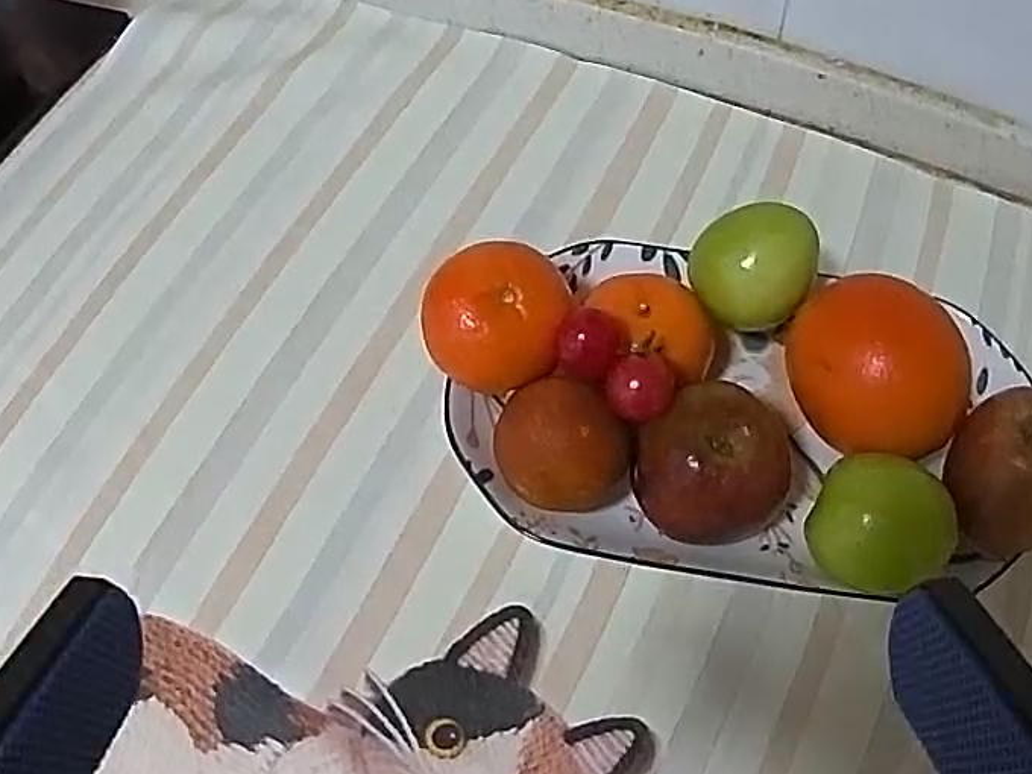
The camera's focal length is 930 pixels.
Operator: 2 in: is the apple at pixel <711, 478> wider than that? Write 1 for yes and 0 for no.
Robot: 1
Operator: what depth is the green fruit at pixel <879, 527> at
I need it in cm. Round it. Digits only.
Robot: 32
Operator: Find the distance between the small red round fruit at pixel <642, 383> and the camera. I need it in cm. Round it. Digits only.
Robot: 36
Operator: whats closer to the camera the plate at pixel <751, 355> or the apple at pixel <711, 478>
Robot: apple
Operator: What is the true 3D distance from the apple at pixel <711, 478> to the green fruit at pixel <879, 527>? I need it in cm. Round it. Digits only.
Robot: 7
